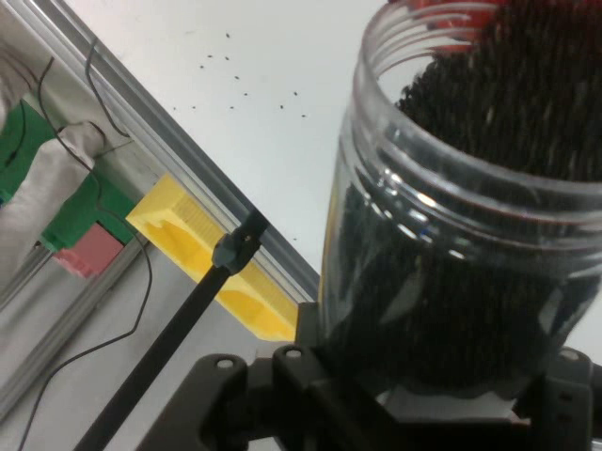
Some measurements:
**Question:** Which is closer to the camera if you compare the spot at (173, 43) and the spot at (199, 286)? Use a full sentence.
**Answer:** Of the two, the spot at (173, 43) and the spot at (199, 286), the one nearest the camera is the spot at (173, 43).

